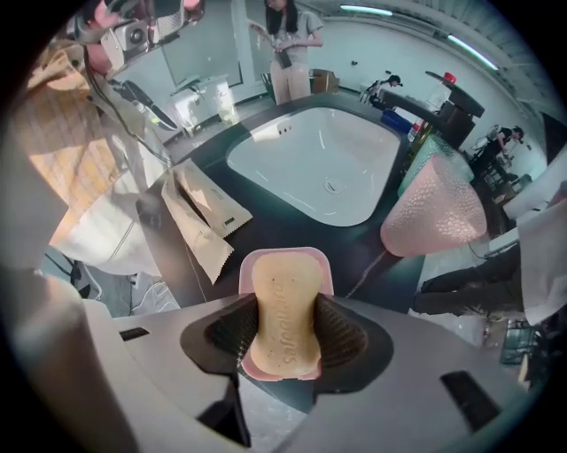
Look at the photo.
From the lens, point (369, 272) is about 134 millimeters away.
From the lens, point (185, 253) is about 149 millimeters away.
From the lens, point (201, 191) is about 170 millimeters away.
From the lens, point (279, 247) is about 152 millimeters away.
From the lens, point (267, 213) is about 172 millimeters away.
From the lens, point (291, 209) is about 173 millimeters away.
